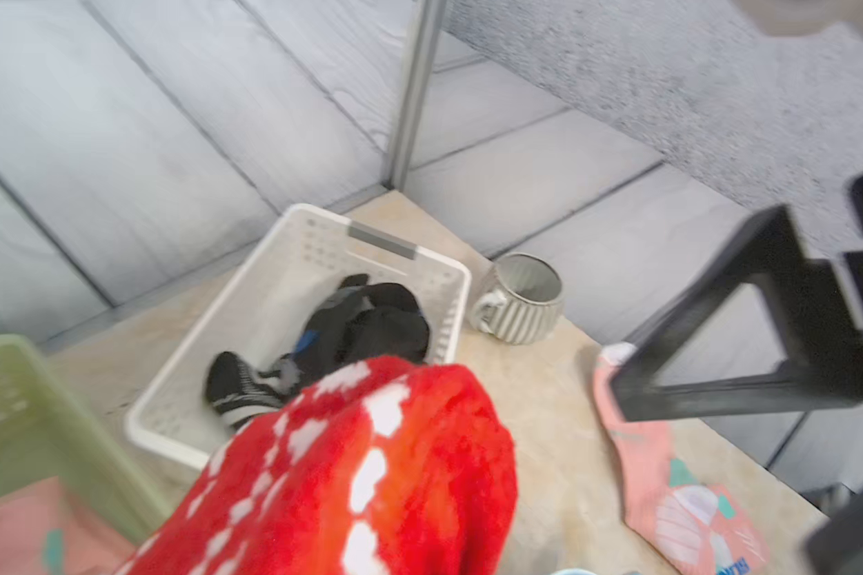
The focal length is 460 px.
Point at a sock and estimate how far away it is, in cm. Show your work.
Position in the image: (236, 392)
Edge pixels: (219, 415), (257, 372)
Apparent size = √((257 - 219)² + (415 - 372)²) = 57 px
True size ≈ 4.6 cm
Distance = focal length × true size / apparent size = 460 × 4.6 / 57 = 37.1 cm
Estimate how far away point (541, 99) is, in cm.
57.8
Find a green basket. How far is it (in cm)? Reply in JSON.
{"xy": [2, 429], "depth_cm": 35.4}
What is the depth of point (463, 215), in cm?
71.6
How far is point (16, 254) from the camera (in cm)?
38.5
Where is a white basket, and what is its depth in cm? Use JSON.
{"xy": [314, 248], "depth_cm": 52.4}
